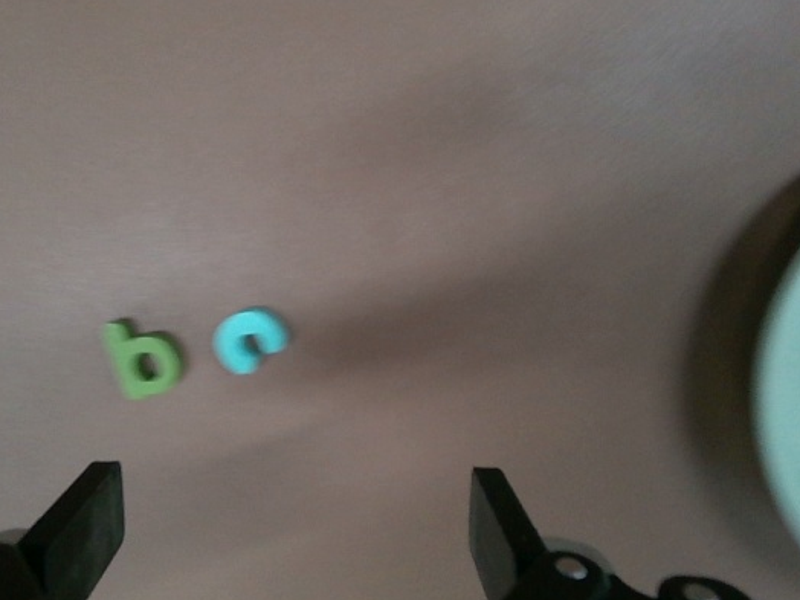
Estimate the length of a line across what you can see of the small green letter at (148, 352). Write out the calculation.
Real span ~ 2.5 cm
Endpoints: (114, 364), (173, 344)
Span in pixels = sqrt((173 - 114)**2 + (364 - 344)**2) = 62 px
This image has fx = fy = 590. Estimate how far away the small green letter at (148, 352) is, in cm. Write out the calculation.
Distance = focal length * real span / span in pixels = 590 * 2.5 / 62 = 23.8 cm
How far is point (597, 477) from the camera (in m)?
0.239
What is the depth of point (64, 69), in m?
0.226
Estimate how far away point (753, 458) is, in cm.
23.5
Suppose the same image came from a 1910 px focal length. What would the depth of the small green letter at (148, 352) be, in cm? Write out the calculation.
Distance = focal length * real span / span in pixels = 1910 * 2.5 / 62 = 77.0 cm
